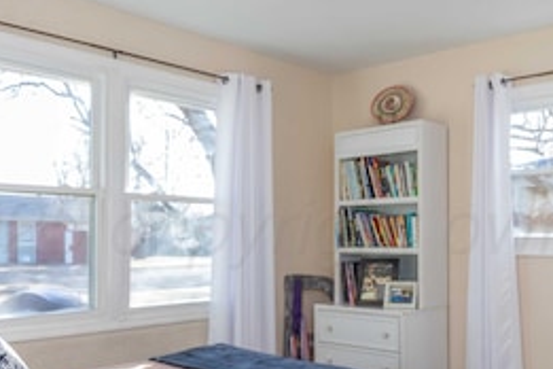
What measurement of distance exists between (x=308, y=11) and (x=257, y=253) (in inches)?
56.2

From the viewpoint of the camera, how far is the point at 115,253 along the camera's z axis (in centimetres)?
364

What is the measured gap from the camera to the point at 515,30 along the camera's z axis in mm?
3636

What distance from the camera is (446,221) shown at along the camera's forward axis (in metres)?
4.00

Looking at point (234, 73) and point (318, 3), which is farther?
point (234, 73)

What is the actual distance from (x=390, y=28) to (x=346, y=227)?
1.34 metres

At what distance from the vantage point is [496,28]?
3.62 m

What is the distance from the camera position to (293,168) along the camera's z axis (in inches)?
177

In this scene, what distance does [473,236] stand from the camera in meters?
3.70

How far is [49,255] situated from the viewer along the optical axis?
348 centimetres

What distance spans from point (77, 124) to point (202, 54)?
86cm

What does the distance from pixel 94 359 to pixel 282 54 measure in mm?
2149

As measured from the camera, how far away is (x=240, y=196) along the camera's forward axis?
396 centimetres

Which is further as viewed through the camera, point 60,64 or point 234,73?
point 234,73

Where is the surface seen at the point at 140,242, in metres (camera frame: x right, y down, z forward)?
(-0.71, 0.33, 3.78)

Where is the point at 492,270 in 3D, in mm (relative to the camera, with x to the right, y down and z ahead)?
(1249, 494, 3595)

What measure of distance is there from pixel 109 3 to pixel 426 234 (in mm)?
2130

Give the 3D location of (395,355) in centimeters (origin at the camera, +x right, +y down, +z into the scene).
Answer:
(69, 99, 367)

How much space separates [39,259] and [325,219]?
1.92m

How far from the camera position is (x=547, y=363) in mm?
3425
